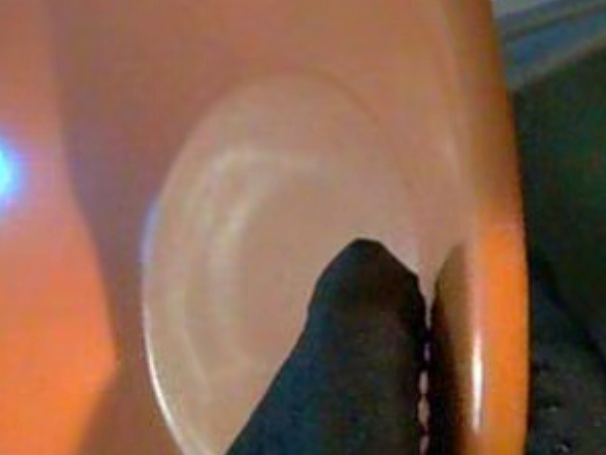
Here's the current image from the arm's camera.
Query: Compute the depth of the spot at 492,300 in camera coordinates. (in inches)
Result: 2.6
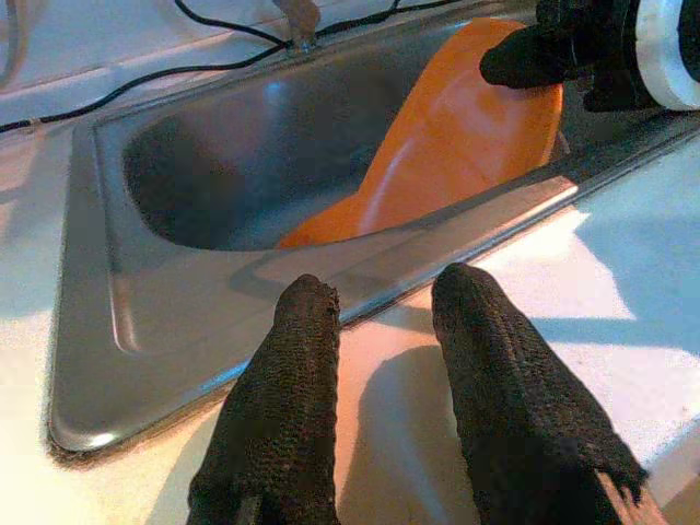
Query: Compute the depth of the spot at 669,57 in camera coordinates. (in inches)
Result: 6.3
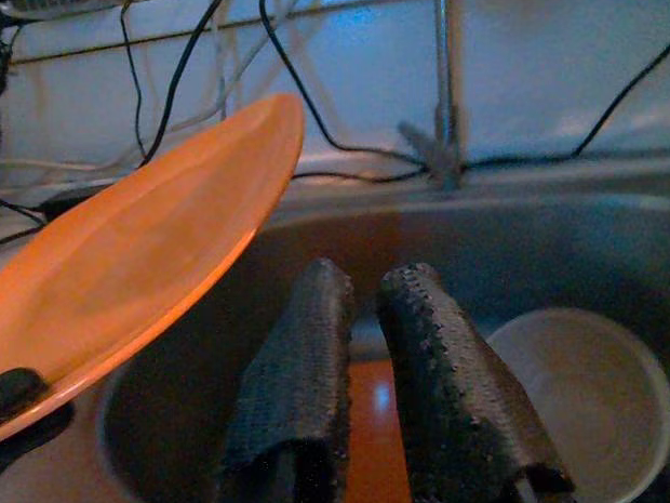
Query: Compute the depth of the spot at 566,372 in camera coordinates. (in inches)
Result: 15.6
